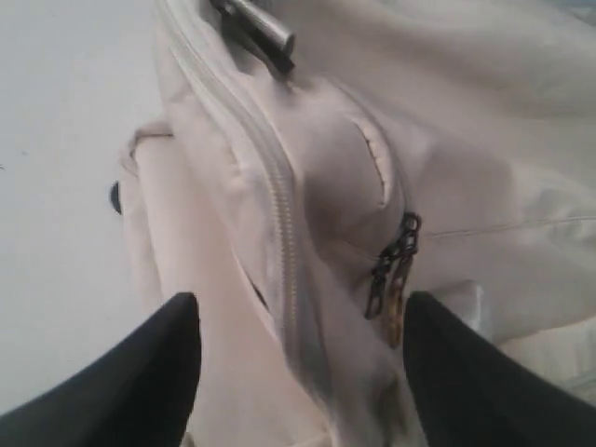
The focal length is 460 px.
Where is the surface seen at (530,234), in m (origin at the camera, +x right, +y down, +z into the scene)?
(0.156, 0.021, 0.308)

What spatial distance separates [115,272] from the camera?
25.5 centimetres

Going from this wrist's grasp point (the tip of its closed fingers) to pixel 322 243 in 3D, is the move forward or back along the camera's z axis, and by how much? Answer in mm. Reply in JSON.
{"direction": "forward", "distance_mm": 49}

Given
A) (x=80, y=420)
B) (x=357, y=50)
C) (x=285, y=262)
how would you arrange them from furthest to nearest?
(x=357, y=50) > (x=285, y=262) > (x=80, y=420)

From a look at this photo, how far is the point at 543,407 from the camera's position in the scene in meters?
0.07

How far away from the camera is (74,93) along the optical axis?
318 mm

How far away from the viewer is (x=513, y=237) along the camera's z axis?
0.989 feet

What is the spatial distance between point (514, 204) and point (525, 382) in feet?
0.86

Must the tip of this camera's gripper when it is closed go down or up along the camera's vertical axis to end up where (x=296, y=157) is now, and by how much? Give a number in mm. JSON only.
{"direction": "up", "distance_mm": 46}

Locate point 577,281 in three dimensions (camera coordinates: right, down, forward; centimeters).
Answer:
(18.6, 5.2, 30.7)

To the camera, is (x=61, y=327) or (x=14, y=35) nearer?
(x=61, y=327)

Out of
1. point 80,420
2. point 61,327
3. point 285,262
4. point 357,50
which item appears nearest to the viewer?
point 80,420

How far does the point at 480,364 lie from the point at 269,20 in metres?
0.15

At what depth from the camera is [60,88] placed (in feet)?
1.04

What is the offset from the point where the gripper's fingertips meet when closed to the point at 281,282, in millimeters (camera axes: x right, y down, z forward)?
(-6, -8, 15)

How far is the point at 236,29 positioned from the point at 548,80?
22.8 centimetres

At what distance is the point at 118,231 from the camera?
0.886 ft

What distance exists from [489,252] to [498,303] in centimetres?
3.1

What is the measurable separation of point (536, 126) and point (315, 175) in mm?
247

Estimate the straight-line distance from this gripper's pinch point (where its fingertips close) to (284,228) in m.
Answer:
0.03

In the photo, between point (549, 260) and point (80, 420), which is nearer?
point (80, 420)

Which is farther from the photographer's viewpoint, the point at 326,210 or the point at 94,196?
the point at 94,196

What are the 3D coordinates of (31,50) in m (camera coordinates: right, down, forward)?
(-0.186, -0.107, 0.325)

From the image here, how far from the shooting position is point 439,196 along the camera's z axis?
10.83 inches

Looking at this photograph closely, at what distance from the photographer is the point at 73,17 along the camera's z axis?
0.36 meters

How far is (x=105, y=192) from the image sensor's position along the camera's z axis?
0.28m

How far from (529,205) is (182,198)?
0.23 metres
